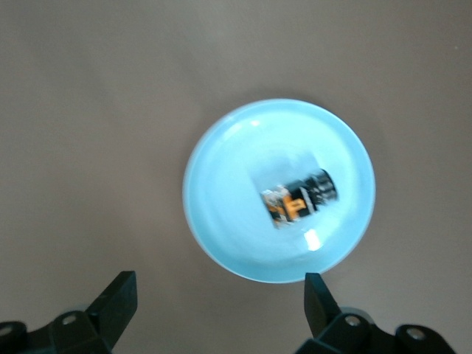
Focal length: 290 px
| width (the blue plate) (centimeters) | 18.8 |
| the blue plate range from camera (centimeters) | 28.6 |
